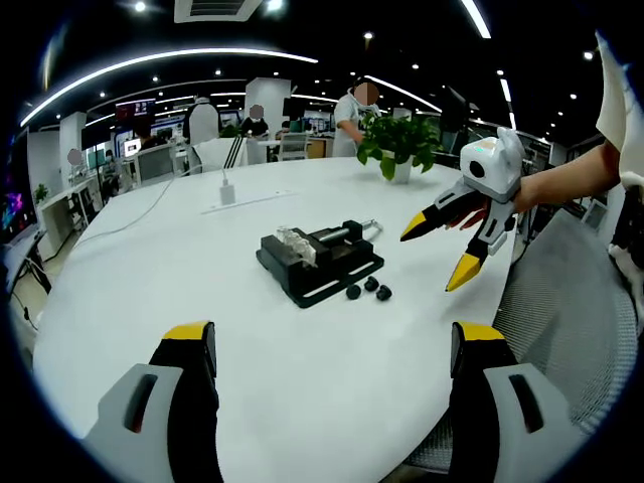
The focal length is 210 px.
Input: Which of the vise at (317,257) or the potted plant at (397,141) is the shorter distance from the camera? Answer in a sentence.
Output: The vise is in front.
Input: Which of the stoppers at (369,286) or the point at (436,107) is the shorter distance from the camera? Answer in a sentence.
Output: The stoppers at (369,286) are in front.
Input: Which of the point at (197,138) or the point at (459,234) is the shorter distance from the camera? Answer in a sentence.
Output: The point at (459,234) is in front.
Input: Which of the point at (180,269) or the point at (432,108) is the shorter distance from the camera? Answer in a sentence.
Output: The point at (180,269) is in front.
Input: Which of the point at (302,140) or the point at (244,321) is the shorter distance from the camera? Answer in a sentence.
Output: The point at (244,321) is in front.
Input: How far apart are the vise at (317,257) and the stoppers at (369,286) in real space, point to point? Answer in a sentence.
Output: I get 7.5 centimetres.
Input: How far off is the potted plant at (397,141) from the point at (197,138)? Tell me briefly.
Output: Around 195.4 centimetres.
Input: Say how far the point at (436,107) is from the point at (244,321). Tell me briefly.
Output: roughly 647.2 centimetres
